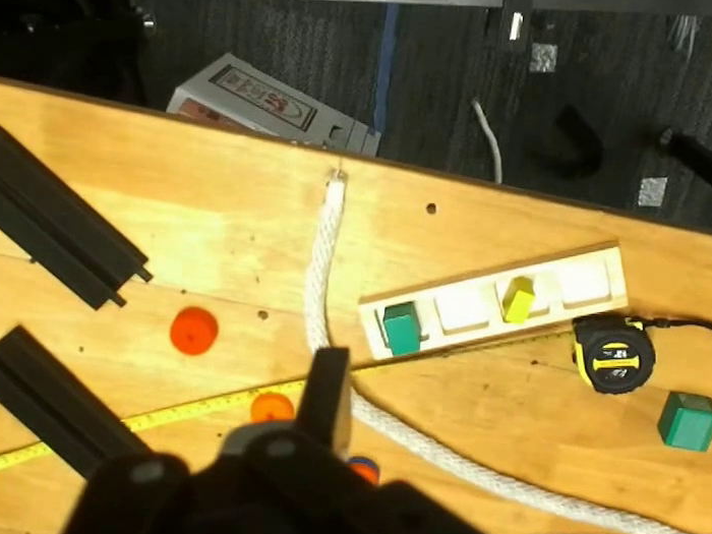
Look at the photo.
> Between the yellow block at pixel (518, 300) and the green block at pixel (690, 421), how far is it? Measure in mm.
Somewhere around 180 mm.
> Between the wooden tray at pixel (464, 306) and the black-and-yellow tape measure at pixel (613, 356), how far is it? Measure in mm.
Somewhere around 125 mm.
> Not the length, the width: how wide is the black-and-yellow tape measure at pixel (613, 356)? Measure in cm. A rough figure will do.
I'd estimate 6 cm.
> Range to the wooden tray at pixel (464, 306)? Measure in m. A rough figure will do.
About 0.61 m.
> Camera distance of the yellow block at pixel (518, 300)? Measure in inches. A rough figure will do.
23 in or so.
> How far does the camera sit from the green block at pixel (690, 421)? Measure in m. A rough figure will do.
Depth: 0.62 m.
